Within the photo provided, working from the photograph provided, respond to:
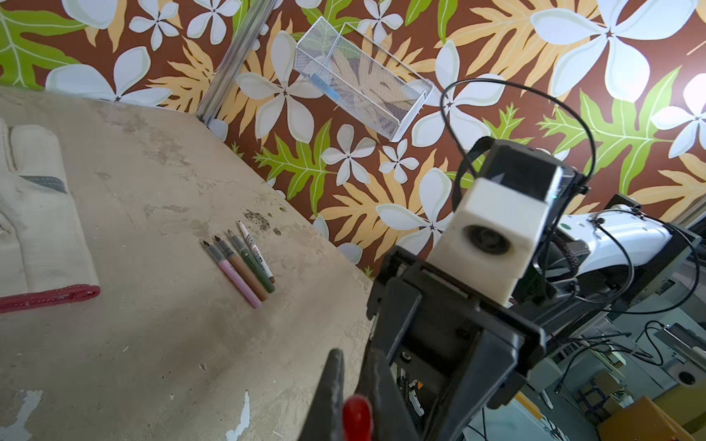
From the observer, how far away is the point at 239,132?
77.3cm

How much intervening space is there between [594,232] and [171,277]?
493 mm

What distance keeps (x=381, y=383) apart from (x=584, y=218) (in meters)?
0.377

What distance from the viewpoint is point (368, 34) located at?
63.5cm

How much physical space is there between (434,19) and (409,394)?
67.6 centimetres

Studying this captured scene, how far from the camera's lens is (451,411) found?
4.98 inches

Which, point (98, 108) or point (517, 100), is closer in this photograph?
point (98, 108)

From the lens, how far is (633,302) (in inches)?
14.25

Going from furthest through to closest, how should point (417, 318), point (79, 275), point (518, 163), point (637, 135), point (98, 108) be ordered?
point (637, 135) → point (98, 108) → point (79, 275) → point (417, 318) → point (518, 163)

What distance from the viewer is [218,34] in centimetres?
63.9

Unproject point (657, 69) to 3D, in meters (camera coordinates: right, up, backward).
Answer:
(0.592, 0.275, -0.525)

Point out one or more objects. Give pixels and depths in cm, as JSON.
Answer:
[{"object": "red cap", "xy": [357, 420], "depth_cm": 7.5}]

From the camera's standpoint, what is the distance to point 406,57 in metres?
0.625

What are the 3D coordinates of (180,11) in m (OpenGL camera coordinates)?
(-0.338, 0.384, -0.533)

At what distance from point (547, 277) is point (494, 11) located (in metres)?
0.567

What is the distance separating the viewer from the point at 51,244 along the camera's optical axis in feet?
0.867

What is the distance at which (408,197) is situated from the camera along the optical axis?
0.693m

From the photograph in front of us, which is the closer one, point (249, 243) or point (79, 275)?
point (79, 275)
